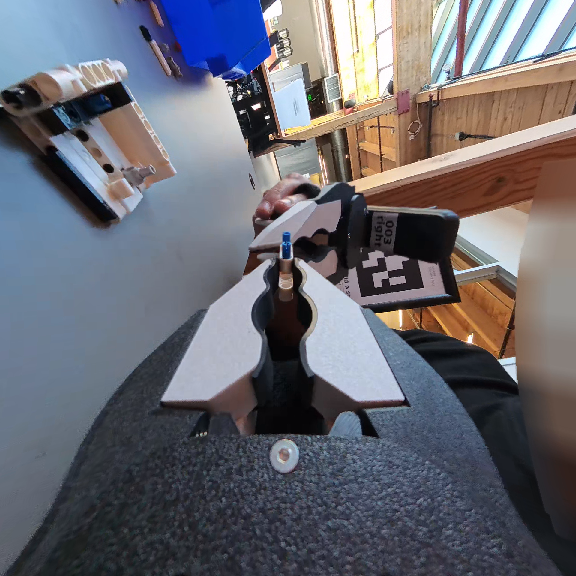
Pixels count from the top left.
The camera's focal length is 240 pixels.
**Question:** Estimate the camera's range to pixel (510, 433). Give it in inches.
**Answer:** 10.1 in from the camera.

**Question:** how far apart pixel (308, 67) and pixel (157, 307)
Give it in inches.
**Answer:** Looks like 254.1 in.

**Question:** Which one is less deep in the scene, pixel (308, 67) or pixel (88, 239)?
**Answer:** Pixel (88, 239) is closer.

**Question:** At what distance from the camera does pixel (33, 109) appear, in inches?
**Answer:** The camera is 3.4 in from pixel (33, 109).

**Question:** Tell me which of pixel (396, 36) and pixel (116, 126) is more distant from the lens.
**Answer:** Pixel (396, 36), it's more distant.

